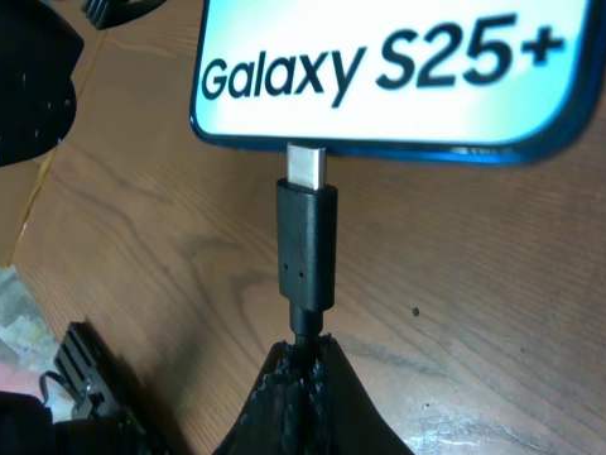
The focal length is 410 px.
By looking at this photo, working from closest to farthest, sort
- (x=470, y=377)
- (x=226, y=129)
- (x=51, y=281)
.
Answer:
1. (x=226, y=129)
2. (x=470, y=377)
3. (x=51, y=281)

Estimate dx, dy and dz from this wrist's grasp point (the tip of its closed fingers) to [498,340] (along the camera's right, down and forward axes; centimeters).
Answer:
(12.0, 3.4, 15.4)

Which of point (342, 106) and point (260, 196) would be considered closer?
point (342, 106)

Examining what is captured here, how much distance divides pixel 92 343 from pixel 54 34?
0.447 meters

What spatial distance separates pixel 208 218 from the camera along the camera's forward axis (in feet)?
1.440

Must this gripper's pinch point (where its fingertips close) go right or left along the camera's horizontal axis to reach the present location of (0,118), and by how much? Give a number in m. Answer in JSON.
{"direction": "left", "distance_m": 0.117}

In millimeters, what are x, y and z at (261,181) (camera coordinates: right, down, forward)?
(-41, -46, 404)

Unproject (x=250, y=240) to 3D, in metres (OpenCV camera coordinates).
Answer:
(-0.051, 0.013, 0.394)

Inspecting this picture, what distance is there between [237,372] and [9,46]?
0.297m

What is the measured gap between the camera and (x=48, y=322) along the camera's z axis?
1.989ft

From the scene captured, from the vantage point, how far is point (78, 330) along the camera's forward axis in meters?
0.524

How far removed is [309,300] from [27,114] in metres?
0.150

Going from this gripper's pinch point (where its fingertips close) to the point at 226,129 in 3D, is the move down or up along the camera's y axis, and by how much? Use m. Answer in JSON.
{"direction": "up", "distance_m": 0.054}

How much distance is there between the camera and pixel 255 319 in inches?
14.45

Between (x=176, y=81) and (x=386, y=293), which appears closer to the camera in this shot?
(x=386, y=293)

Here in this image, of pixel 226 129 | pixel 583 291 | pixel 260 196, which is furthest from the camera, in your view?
pixel 260 196

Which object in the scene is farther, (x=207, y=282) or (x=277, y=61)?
(x=207, y=282)

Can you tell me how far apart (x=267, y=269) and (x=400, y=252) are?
128 mm

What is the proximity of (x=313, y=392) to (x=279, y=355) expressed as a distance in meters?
0.016

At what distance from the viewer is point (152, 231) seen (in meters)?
0.497

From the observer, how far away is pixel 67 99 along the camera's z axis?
169 mm

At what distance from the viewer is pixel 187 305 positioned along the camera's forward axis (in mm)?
426

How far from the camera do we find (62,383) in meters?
0.464

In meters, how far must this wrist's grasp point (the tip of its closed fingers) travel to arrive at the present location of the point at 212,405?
0.316

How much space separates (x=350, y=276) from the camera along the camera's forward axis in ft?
1.049

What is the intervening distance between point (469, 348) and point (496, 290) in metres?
0.040

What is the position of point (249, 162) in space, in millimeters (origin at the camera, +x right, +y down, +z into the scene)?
(-56, -67, 422)
